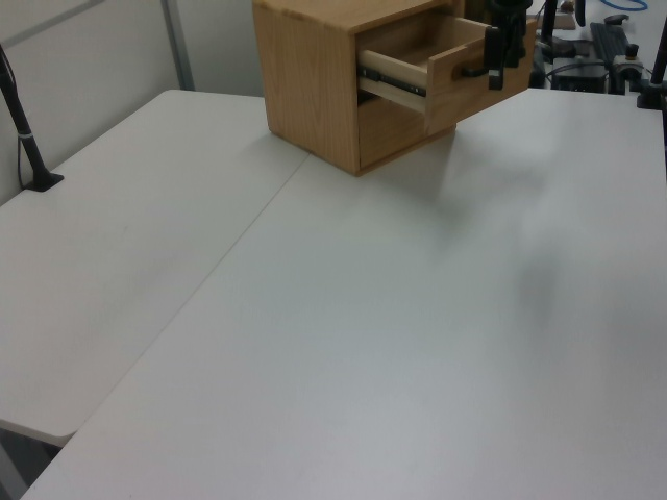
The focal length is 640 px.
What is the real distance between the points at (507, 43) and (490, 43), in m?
0.047
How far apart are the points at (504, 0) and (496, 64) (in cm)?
9.1
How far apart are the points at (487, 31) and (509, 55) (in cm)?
13.7
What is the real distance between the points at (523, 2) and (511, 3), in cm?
1.9
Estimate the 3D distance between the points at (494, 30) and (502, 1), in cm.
4.5
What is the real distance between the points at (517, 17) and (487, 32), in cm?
9.0
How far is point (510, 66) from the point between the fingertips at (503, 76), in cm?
4.3
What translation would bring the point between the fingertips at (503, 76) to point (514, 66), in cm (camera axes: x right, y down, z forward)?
2.5, -2.5, 2.6
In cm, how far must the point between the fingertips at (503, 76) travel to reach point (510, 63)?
4.4
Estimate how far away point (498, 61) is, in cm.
96.6
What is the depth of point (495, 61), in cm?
97.1
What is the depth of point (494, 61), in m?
0.972
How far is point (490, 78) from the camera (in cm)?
100.7
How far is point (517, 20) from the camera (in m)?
0.998
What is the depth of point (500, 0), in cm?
94.7
